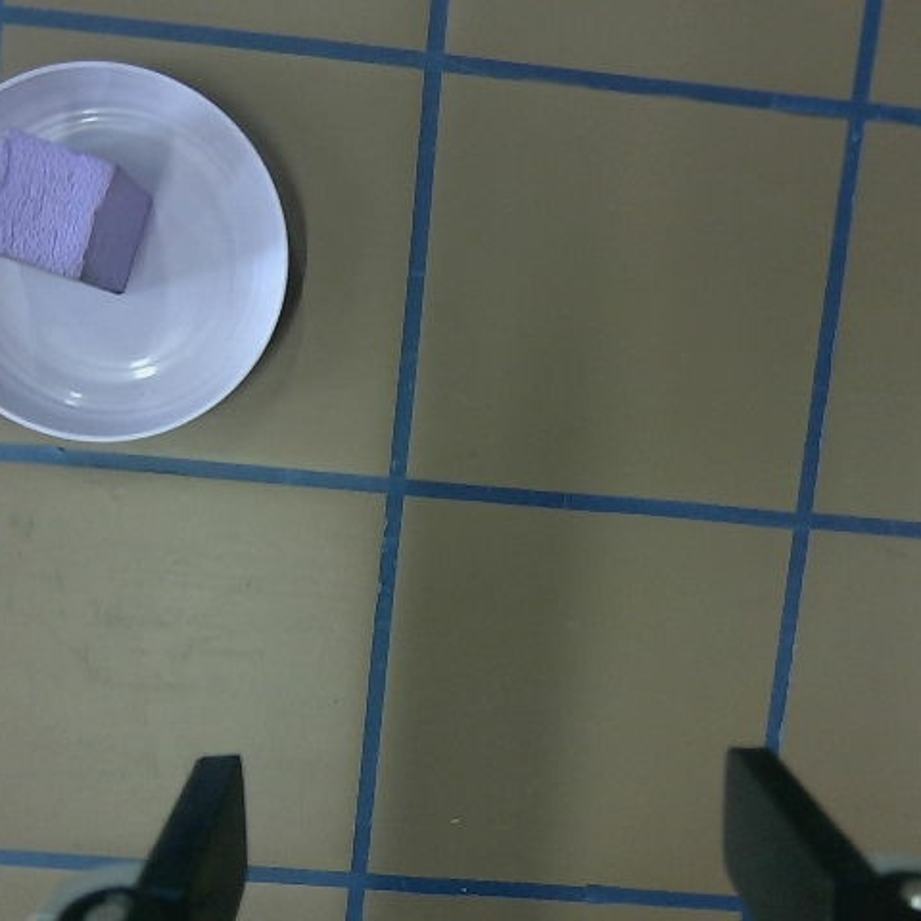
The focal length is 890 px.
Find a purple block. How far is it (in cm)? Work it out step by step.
Pixel: (66, 212)
Endpoints: (44, 270), (83, 153)
Size in the image = √((83 − 44)² + (270 − 153)²) = 123 px
Real size ≈ 5.8 cm
Distance from the camera = focal length × real size ÷ size in the image = 890 × 5.8 ÷ 123 = 42.0 cm
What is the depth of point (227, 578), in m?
0.506
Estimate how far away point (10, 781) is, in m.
0.510
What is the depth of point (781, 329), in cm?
50.9
